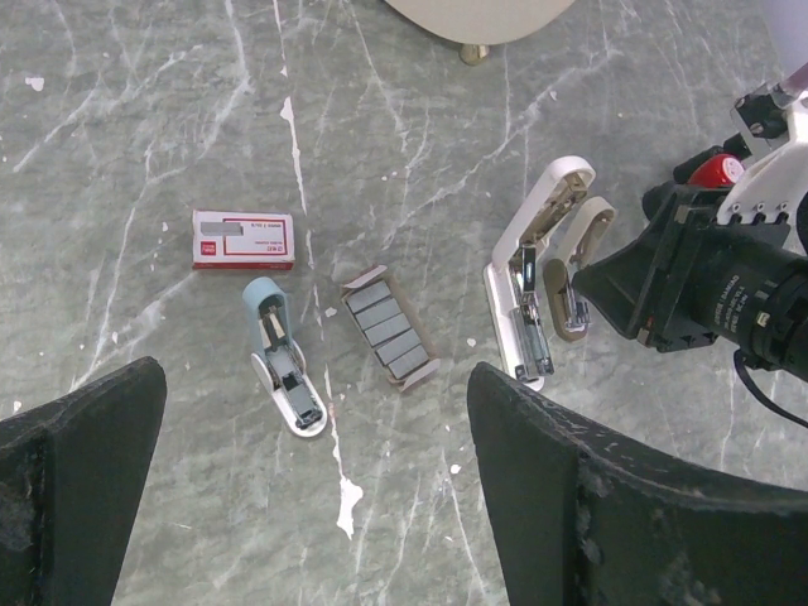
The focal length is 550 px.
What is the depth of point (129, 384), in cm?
12.4
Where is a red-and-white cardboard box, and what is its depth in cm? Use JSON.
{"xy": [241, 240], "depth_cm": 37.0}
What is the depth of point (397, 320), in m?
0.40
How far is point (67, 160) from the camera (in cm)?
36.7
